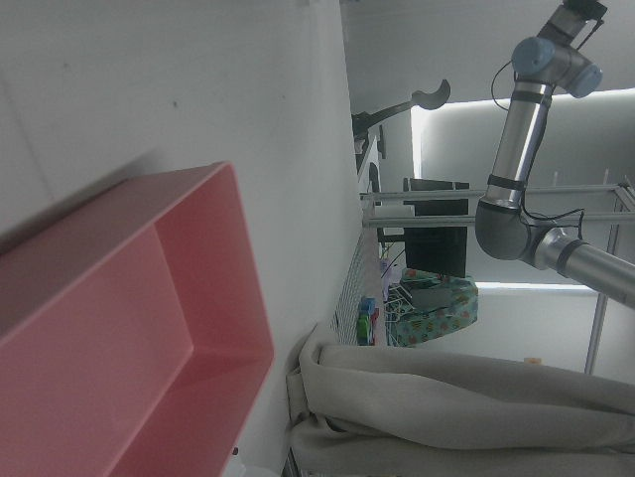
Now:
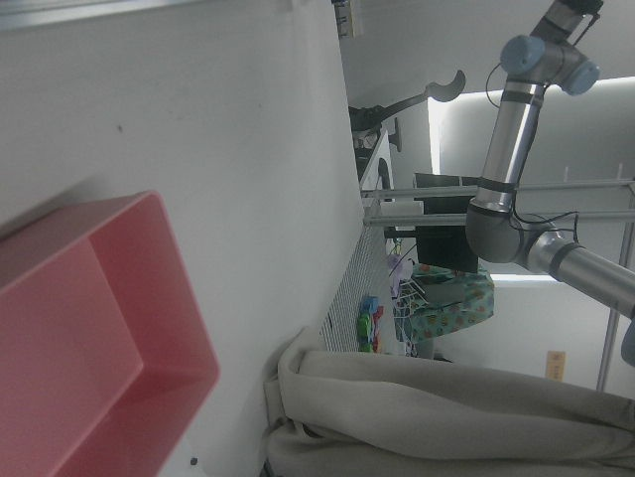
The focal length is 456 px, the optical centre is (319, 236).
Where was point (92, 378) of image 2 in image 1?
[148, 358]
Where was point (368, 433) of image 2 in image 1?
[394, 425]
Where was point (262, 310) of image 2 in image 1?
[282, 303]
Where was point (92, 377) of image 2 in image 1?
[148, 357]
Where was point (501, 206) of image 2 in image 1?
[511, 203]
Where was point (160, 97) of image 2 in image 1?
[206, 79]
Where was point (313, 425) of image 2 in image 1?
[336, 419]
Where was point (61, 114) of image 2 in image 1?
[127, 85]
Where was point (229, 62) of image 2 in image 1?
[260, 51]
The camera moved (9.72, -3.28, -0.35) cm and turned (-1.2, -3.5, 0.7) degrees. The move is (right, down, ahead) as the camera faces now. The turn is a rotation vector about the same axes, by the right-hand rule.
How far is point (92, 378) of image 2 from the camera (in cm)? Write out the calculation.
Same point in image 1: (148, 358)
Lens distortion: small
Without the rotation = (148, 358) rotated by (1.2, 3.5, -0.7) degrees = (181, 347)
Parallax in x = 181 − 92 = 89 px
Pixels from centre = 181 − 319 = -138 px
Depth = (focal length × move right − pixels from centre × move ahead) / parallax = (456 × 9.72 − (-138) × (-0.35)) / 89 = (4432.32 − 48.3) / 89 = 4384.02 / 89 = 49.3 cm
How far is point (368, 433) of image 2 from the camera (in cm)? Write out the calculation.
Same point in image 1: (394, 425)
Lens distortion: small
Without the rotation = (394, 425) rotated by (1.2, 3.5, -0.7) degrees = (424, 415)
Parallax in x = 424 − 368 = 56 px
Pixels from centre = 424 − 319 = 105 px
Depth = (focal length × move right − pixels from centre × move ahead) / parallax = (456 × 9.72 − 105 × (-0.35)) / 56 = (4432.32 − (-36.75)) / 56 = 4469.07 / 56 = 79.8 cm
